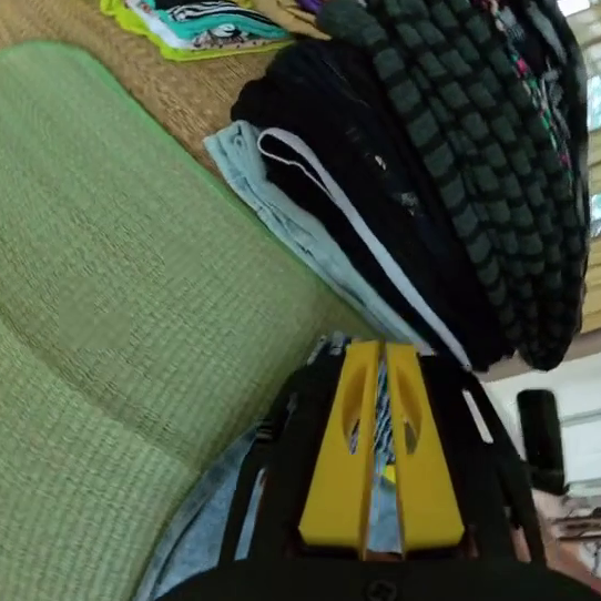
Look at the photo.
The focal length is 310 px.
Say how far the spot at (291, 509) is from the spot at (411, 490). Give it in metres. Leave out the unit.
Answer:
0.029
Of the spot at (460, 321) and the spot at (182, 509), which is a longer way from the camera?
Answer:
spot at (460, 321)
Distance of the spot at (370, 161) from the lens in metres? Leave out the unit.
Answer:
0.243
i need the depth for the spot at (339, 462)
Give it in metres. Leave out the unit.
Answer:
0.072
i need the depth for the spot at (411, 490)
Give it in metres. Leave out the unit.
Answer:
0.060
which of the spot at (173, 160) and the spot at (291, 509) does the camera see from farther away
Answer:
spot at (173, 160)
